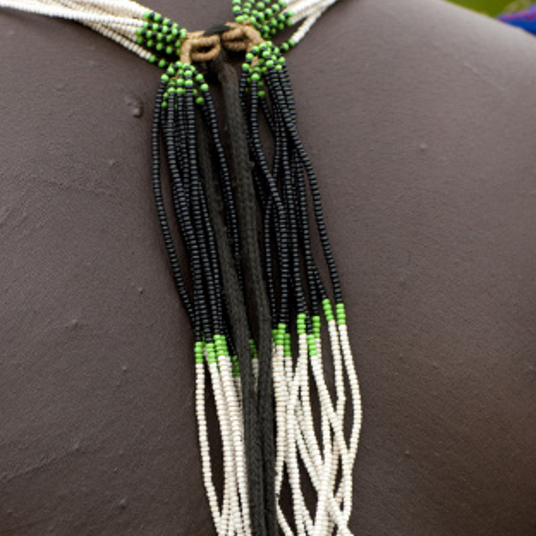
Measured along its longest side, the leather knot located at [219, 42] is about 3.0 cm.
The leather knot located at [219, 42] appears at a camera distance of 70.5 cm.
